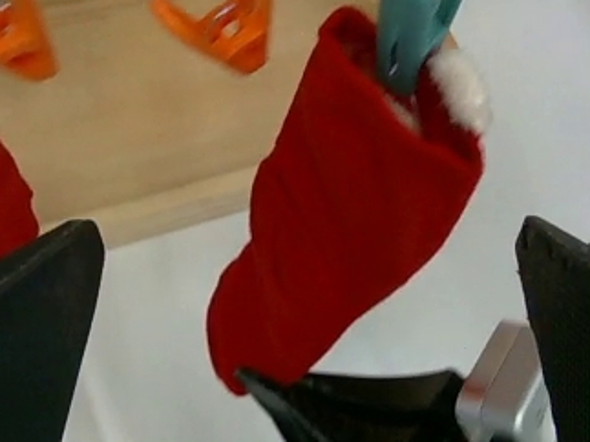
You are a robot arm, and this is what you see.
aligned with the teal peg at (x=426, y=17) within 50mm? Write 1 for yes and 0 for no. 1
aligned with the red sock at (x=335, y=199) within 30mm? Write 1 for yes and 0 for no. 0
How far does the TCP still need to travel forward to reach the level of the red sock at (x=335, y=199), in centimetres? 6.2cm
